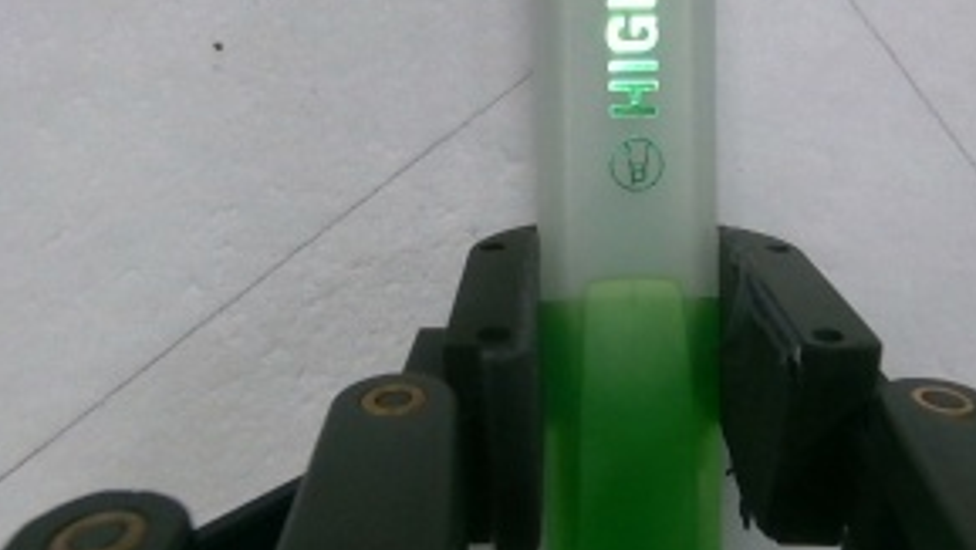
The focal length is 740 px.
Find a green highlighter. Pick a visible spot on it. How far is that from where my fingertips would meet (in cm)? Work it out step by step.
Where the fingertips would meet: at (610, 329), depth ≈ 10.8 cm
Green highlighter: at (623, 5), depth ≈ 9.0 cm
Forward = object depth − fingertip depth = 9.0 − 10.8 = -1.8 cm
Right of the fingertips ≈ 0.1 cm
Down from the fingertips ≈ -3.9 cm
Straight-line distance = √(forward² + right² + down²) = √((-1.8)² + 0.1² + (-3.9)²) = 4.3 cm
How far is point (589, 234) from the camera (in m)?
0.091
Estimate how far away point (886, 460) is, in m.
0.075
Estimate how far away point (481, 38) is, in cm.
10.7
